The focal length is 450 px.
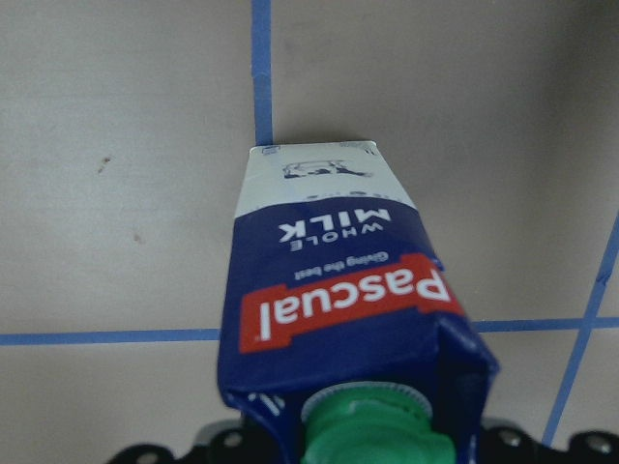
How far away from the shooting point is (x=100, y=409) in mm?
349

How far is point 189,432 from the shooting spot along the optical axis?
364 millimetres

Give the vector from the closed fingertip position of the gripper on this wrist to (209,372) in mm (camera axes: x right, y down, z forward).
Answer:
(-89, 48, 178)

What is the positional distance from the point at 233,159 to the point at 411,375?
0.633 ft

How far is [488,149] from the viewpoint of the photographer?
273 mm

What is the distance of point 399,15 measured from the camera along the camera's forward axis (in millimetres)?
239

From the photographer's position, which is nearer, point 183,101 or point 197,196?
point 183,101

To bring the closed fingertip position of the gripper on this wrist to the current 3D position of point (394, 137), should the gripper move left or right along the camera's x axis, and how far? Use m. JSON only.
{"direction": "right", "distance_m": 0.037}

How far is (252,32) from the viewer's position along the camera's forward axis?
23.8 centimetres

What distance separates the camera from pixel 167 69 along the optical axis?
0.802 feet

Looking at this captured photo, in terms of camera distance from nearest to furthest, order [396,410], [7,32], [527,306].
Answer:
[396,410] → [7,32] → [527,306]

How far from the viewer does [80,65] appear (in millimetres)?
241

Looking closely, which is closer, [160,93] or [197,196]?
[160,93]

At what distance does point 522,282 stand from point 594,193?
0.244 feet

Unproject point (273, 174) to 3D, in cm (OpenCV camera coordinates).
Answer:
(-1.7, -2.6, 20.0)

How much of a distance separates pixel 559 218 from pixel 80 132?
30.2 cm

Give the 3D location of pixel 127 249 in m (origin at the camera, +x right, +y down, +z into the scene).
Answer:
(-0.119, 0.011, 0.290)

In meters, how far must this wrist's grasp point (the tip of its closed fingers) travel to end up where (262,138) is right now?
0.158

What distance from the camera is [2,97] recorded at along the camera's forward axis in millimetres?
246

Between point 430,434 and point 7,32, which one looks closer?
point 430,434

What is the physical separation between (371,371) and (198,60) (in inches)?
7.97

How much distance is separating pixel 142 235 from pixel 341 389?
0.217m

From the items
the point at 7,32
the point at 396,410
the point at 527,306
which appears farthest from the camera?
the point at 527,306

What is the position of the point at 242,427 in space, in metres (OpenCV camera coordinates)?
(-0.018, 0.050, 0.114)

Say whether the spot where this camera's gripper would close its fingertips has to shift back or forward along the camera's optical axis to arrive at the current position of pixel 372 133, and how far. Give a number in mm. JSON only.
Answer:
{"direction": "forward", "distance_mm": 105}

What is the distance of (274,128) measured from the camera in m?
0.261

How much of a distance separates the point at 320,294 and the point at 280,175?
89mm
